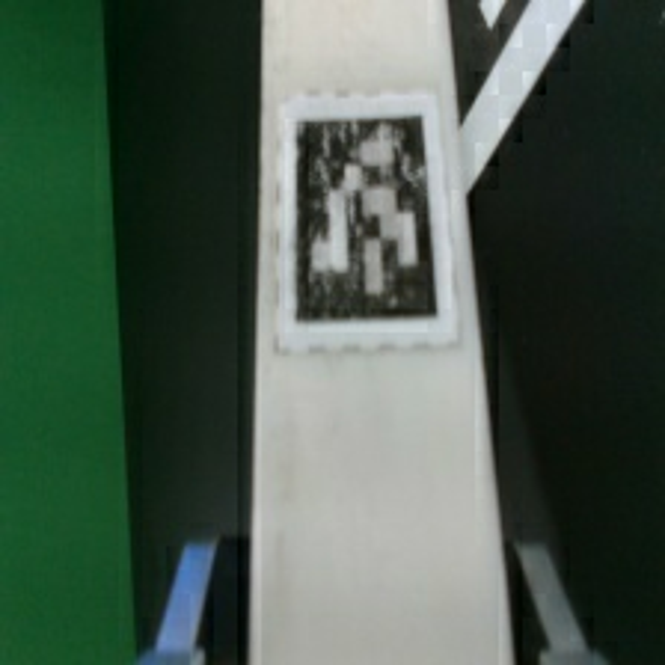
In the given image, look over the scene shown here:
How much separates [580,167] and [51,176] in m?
0.460

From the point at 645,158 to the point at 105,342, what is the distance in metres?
0.412

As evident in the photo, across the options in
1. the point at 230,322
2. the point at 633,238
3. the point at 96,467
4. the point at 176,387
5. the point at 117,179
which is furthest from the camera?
the point at 117,179

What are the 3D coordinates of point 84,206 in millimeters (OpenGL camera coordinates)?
(-237, 64, -441)

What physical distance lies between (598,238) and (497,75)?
3.7 centimetres

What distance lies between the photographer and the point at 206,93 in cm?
28.0

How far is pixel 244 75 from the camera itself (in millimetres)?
242

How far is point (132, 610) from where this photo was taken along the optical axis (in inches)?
13.75

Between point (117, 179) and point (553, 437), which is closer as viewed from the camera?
point (553, 437)

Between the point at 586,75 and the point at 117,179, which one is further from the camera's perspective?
the point at 117,179

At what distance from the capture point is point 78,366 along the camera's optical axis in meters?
0.393

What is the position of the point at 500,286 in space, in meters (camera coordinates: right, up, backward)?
(0.042, 0.006, -0.120)

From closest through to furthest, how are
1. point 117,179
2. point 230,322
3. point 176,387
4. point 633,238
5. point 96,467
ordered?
point 633,238
point 230,322
point 176,387
point 96,467
point 117,179

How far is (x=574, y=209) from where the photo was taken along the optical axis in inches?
4.17

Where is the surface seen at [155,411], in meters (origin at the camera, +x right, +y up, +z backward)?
(-0.124, -0.032, -0.322)

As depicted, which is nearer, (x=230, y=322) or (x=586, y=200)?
(x=586, y=200)

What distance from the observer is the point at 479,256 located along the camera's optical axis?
0.409ft

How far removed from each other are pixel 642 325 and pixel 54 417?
1.312 ft

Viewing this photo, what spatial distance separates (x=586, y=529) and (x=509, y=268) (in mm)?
38

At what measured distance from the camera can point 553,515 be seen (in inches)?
4.18

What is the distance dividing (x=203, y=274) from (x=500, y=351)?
0.192 m

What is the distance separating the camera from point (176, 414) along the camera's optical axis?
29.1 centimetres

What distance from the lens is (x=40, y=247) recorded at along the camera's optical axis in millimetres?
408
